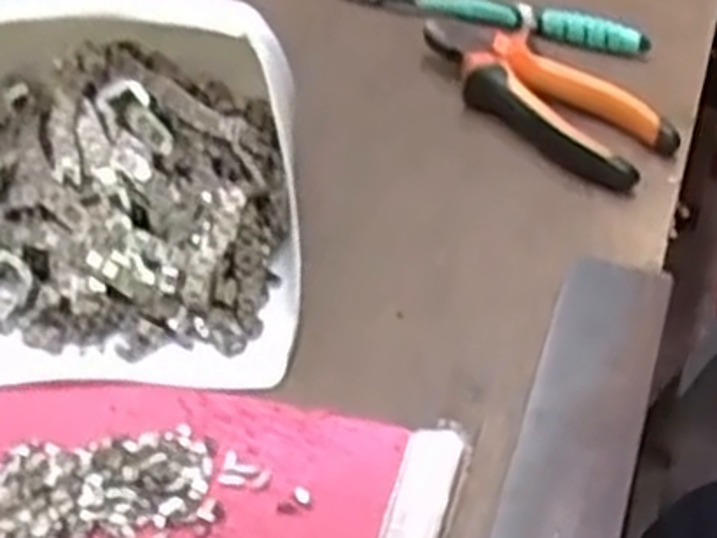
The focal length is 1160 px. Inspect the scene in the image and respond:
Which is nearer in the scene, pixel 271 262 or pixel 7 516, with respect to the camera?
pixel 7 516

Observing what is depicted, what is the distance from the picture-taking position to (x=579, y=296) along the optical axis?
20.09 inches

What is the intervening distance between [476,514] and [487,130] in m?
0.23

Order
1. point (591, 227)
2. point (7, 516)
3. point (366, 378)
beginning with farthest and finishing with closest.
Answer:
point (591, 227)
point (366, 378)
point (7, 516)

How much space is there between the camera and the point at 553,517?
1.426ft

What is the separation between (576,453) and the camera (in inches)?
17.93

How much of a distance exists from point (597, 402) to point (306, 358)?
12.4 cm

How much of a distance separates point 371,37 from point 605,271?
0.23 metres

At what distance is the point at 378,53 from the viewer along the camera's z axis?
0.67 metres

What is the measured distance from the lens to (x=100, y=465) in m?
0.45

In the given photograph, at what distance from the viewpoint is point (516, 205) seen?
1.876 feet

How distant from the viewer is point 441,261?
55.2cm

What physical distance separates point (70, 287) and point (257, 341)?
0.257ft

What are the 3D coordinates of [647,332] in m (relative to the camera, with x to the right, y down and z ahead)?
(0.125, 0.027, 0.489)

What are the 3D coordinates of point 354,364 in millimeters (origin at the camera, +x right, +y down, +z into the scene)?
(-1, 41, 501)

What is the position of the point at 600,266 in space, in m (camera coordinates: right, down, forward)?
(0.112, -0.002, 0.527)

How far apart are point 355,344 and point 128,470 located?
0.11 meters

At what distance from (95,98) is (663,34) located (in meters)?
0.32

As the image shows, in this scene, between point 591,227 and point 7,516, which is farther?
point 591,227

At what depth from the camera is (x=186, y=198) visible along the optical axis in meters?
0.51

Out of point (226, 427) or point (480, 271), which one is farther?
point (480, 271)

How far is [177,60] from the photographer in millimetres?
582

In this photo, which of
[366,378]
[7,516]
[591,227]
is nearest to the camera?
[7,516]
